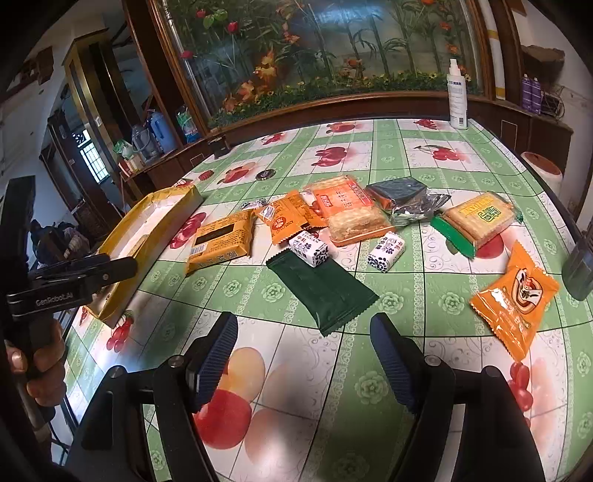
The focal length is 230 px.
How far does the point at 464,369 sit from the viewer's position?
0.357 feet

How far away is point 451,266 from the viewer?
0.166 m

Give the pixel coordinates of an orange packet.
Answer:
(515, 300)

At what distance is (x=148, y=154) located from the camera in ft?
4.449

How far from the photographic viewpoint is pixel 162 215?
1.372ft

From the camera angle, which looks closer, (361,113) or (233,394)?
(233,394)

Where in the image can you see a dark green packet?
[322,289]

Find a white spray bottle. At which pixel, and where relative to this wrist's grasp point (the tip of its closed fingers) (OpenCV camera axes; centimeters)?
(457,96), offset (33.7, -38.1, 18.9)

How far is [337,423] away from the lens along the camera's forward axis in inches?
4.48

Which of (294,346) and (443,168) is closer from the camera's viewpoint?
(294,346)

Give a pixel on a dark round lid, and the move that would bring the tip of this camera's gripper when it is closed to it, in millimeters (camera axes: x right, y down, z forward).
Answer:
(266, 173), offset (-68, -186, 266)

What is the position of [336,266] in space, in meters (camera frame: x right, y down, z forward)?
(0.028, 0.009, 0.192)

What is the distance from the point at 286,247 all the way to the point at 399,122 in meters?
0.453

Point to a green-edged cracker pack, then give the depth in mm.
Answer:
(478, 222), 165 mm

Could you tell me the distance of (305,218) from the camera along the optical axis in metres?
0.240

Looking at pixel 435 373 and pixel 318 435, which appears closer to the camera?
pixel 435 373

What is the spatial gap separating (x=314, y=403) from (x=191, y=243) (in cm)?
27.5

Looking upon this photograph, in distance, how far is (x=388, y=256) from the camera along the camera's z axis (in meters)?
0.179

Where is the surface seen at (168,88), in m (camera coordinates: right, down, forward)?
(-0.974, -1.217, 1.106)

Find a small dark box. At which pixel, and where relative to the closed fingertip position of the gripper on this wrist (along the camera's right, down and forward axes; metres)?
[219,145], offset (-0.253, -0.368, 0.469)

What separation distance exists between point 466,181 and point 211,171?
53.6 cm

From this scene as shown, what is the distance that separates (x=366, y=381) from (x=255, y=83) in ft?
4.695

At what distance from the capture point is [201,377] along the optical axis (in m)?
0.068
